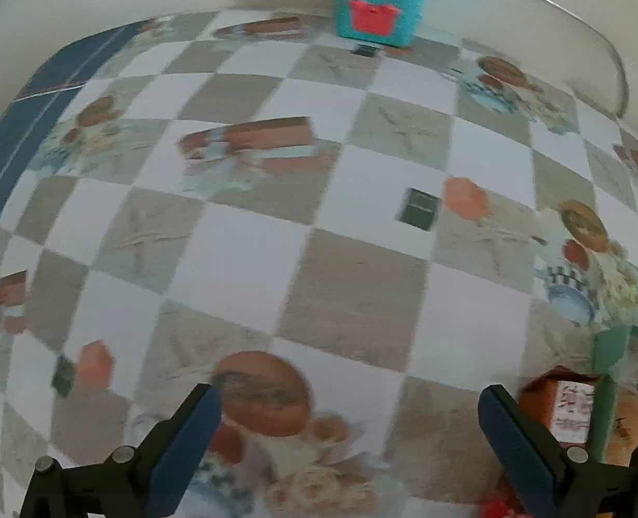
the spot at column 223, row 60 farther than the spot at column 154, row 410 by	10.2 cm
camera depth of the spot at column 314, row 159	18.9 cm
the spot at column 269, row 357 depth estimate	14.7 cm
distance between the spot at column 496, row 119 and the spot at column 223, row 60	23.7 cm
